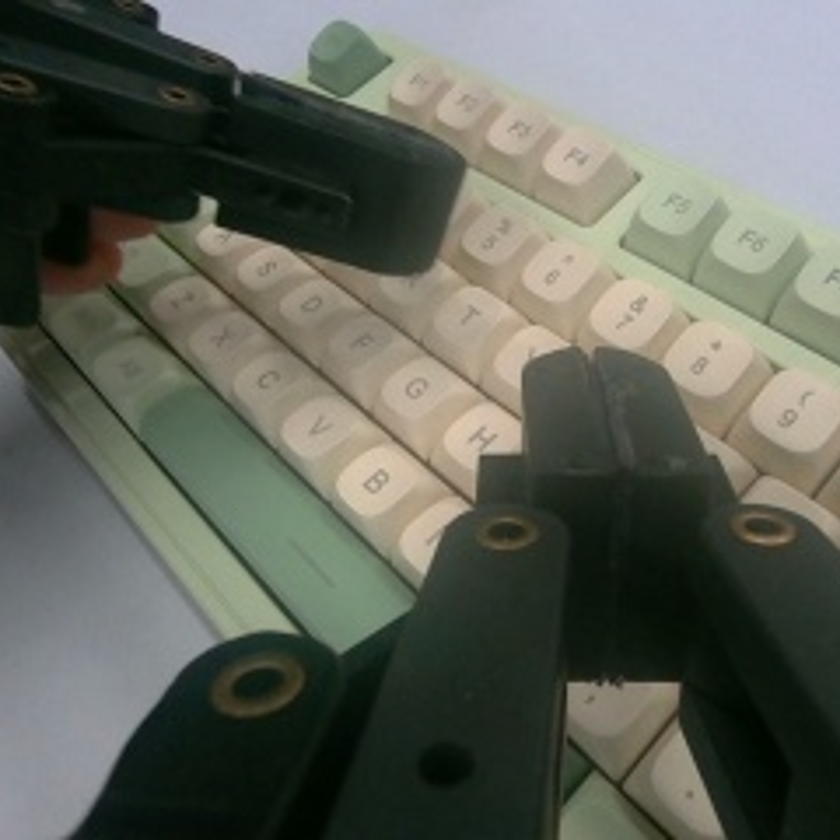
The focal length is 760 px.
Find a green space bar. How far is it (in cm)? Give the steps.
Location: (337, 586)
Opposite edges: (235, 551), (302, 484)
Apparent size = √((302 − 235)² + (551 − 484)²) = 95 px
Physical size ≈ 1.7 cm
Distance from the camera = focal length × physical size / apparent size = 760 × 1.7 / 95 = 13.6 cm
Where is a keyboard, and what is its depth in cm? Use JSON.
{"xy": [274, 390], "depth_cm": 15.9}
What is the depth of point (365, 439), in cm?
15.0
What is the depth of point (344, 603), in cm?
13.2
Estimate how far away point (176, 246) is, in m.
0.195
